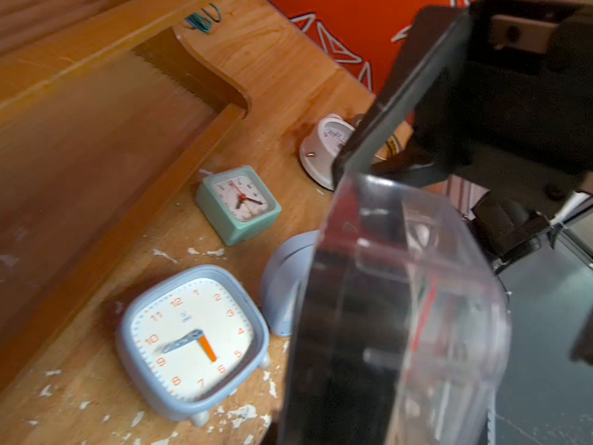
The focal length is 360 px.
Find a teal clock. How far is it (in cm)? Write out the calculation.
Location: (239, 206)
Endpoints: (209, 221), (264, 183)
Size in pixels = √((264 - 209)² + (221 - 183)²) = 67 px
True size ≈ 6.6 cm
Distance = focal length · true size / size in pixels = 360 · 6.6 / 67 = 35.5 cm
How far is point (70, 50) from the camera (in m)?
0.178
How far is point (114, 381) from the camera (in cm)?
25.2
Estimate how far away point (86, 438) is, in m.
0.229
